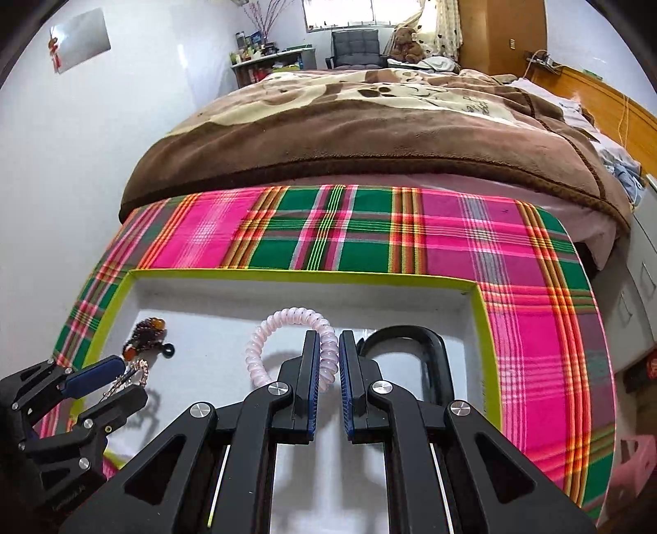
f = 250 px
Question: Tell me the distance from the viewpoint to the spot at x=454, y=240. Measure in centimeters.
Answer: 19.3 centimeters

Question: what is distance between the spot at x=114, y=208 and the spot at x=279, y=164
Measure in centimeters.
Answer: 123.3 centimeters

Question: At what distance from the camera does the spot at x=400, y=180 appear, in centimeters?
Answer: 46.9 centimeters

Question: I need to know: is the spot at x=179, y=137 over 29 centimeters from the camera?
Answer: yes

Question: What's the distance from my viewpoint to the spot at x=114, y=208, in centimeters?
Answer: 103.3 centimeters

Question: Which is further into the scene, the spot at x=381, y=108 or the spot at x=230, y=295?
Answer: the spot at x=381, y=108

